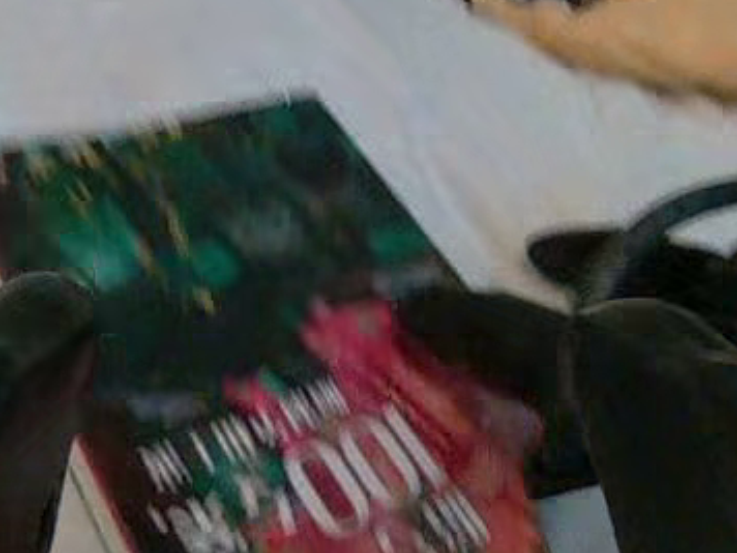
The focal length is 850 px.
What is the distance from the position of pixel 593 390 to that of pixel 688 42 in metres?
0.351

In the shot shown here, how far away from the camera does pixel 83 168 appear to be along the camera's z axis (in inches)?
9.93

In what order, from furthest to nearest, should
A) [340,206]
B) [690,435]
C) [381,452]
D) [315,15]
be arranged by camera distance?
[315,15] → [340,206] → [381,452] → [690,435]

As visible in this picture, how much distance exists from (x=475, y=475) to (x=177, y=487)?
0.277 feet

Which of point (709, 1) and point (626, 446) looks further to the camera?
point (709, 1)

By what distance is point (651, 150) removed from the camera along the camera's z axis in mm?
383

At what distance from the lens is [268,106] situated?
30.6 cm

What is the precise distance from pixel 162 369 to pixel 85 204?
0.061 metres

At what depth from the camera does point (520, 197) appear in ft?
1.106

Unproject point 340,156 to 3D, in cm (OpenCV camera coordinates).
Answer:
(-1.1, -4.4, 30.4)

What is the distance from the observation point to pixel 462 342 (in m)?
0.248

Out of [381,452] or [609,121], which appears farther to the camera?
[609,121]

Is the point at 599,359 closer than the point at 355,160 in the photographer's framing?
Yes

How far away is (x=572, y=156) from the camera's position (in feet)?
1.195

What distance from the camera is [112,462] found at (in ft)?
0.648

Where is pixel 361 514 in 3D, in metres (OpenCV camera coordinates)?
(-0.003, 0.060, 0.216)

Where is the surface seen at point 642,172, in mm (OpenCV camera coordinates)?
(116, -45, 372)

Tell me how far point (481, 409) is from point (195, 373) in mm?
86

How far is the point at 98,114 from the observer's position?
0.293m

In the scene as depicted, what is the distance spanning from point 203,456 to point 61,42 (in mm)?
191

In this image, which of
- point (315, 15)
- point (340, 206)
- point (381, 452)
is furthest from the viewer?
point (315, 15)

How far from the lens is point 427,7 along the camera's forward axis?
15.97 inches

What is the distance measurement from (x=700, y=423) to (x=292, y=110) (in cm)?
25.1
